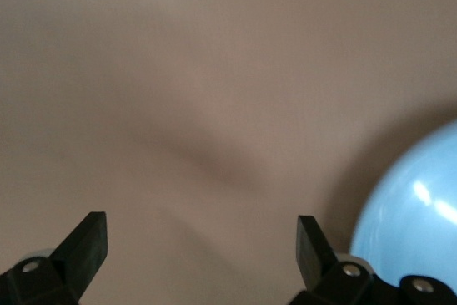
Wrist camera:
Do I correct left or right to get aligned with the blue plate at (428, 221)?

right

